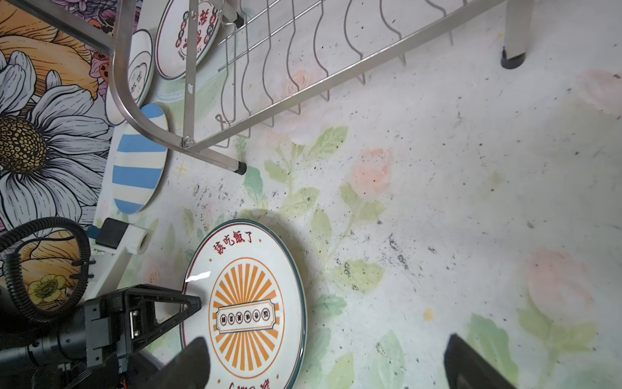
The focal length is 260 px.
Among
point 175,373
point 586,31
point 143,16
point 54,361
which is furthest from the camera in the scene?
point 143,16

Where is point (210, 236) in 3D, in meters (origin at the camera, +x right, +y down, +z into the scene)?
(-0.131, 0.052, 0.351)

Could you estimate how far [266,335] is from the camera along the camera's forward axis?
0.955 feet

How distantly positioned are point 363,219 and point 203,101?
1.112 ft

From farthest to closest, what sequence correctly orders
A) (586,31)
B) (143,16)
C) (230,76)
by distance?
(143,16) → (230,76) → (586,31)

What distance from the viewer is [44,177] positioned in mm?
569

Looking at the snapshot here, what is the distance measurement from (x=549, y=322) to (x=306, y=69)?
0.322 m

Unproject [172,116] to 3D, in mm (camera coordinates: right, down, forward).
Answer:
(-249, -132, 489)

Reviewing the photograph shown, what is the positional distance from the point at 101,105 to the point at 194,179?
41.0 cm

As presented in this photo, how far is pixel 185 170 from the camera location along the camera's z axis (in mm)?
437

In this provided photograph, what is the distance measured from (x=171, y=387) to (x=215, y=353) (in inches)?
11.77

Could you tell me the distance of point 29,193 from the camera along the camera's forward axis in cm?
55.4

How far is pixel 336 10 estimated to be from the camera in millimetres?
310

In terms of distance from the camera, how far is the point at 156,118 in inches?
19.87

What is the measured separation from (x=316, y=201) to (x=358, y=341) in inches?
5.30

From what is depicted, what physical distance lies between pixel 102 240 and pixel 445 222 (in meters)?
0.372

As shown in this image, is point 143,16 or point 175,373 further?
point 143,16

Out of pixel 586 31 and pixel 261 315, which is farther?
pixel 261 315

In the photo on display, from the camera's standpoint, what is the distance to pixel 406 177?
0.233 m

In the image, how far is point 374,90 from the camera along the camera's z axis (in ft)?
0.873

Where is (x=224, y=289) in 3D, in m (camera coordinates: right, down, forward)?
(-0.109, 0.114, 0.337)

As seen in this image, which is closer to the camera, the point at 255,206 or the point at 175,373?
the point at 175,373

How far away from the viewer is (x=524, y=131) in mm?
189
